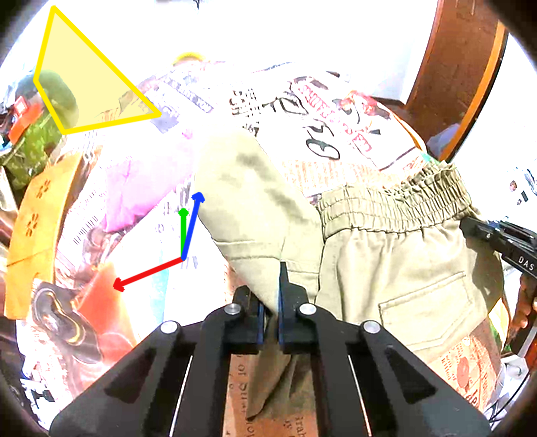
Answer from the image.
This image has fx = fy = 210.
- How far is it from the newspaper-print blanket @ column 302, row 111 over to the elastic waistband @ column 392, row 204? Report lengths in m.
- about 0.347 m
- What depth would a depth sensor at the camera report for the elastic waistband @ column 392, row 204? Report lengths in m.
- about 0.183 m
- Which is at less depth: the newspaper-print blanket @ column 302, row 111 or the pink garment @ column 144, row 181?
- the pink garment
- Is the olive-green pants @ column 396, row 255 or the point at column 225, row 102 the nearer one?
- the olive-green pants @ column 396, row 255
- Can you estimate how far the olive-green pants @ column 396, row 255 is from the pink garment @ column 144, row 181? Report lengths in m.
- about 0.380 m
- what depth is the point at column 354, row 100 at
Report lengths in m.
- about 0.422 m
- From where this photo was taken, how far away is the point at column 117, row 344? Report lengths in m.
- about 0.166 m
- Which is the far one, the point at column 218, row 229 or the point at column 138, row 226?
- the point at column 138, row 226
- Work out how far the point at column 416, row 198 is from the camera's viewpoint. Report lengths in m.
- about 0.184 m
